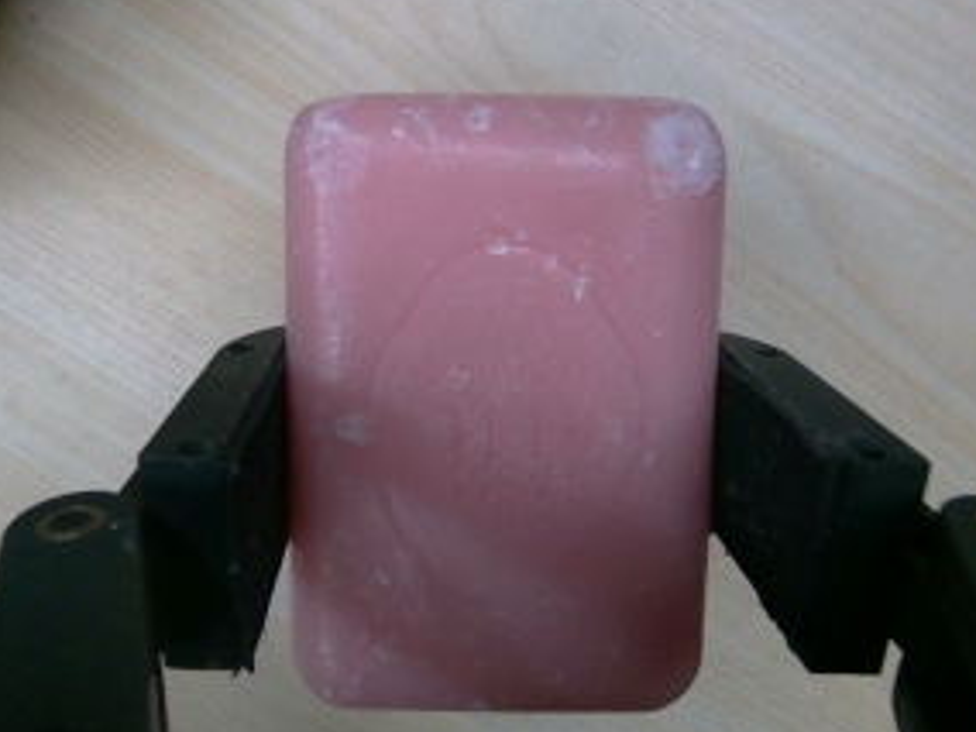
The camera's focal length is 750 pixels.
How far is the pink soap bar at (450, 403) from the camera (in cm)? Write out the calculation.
Physical size ≈ 4.7 cm
Endpoints: (293, 403), (713, 403)
Apparent size = 713 − 293 = 420 px
Depth = focal length × physical size / apparent size = 750 × 4.7 / 420 = 8.4 cm
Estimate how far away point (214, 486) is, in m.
0.066
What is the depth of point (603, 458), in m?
0.081
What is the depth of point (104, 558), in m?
0.061
